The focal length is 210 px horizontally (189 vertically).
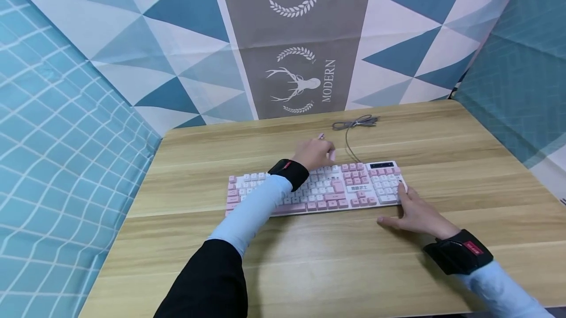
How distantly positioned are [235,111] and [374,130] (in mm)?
452

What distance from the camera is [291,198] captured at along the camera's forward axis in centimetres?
48.2

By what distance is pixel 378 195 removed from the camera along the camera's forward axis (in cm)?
47.0

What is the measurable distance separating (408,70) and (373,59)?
0.118m

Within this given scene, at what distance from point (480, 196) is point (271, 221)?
1.549 ft

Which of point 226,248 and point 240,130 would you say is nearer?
point 226,248

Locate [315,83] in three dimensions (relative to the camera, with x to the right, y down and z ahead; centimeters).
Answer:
(8.1, -24.6, 60.5)

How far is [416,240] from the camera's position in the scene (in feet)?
1.387

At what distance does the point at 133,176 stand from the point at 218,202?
0.951ft

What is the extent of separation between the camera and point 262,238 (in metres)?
0.451

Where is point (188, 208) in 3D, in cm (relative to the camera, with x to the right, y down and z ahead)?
(-24.5, 13.8, 50.7)

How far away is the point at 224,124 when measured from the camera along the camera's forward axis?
718mm

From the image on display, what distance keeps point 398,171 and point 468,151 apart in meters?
0.218

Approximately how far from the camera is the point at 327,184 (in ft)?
1.633

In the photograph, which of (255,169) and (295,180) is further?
(255,169)

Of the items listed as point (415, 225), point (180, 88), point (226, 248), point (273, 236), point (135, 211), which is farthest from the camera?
point (180, 88)

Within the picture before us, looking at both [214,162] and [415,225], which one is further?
[214,162]

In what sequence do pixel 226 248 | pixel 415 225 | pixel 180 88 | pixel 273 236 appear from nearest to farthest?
pixel 226 248, pixel 415 225, pixel 273 236, pixel 180 88

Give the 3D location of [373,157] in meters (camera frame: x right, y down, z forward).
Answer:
(0.234, -0.003, 0.559)

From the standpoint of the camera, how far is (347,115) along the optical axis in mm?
681

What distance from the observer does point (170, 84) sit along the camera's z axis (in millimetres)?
588

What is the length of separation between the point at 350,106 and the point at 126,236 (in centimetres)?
73.8

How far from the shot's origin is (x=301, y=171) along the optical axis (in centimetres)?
41.3
